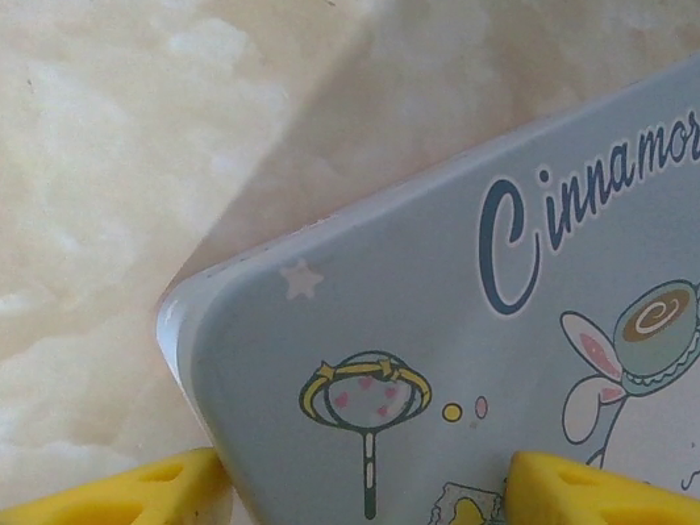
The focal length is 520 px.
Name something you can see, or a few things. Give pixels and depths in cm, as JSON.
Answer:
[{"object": "box", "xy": [505, 296], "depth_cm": 9.3}]

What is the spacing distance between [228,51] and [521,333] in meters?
0.110

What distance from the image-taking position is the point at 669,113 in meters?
0.112

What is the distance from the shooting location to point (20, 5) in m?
0.125

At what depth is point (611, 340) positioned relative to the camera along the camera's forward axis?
0.105 m

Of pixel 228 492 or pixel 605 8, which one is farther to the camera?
pixel 605 8

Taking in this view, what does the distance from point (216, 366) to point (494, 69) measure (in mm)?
161

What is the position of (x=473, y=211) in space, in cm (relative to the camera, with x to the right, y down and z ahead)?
(2.1, -0.9, 9.0)

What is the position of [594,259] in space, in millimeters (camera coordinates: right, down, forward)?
(49, -1, 103)

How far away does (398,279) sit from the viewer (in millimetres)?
83

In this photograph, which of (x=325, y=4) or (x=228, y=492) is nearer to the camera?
(x=228, y=492)

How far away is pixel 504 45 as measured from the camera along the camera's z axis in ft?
0.628

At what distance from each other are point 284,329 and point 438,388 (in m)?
0.029

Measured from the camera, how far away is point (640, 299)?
4.28 inches

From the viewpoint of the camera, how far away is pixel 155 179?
13.6cm

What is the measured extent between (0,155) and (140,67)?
0.039 meters

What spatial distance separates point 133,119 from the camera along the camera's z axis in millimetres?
135

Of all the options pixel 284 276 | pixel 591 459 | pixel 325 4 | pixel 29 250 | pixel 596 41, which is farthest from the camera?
pixel 596 41
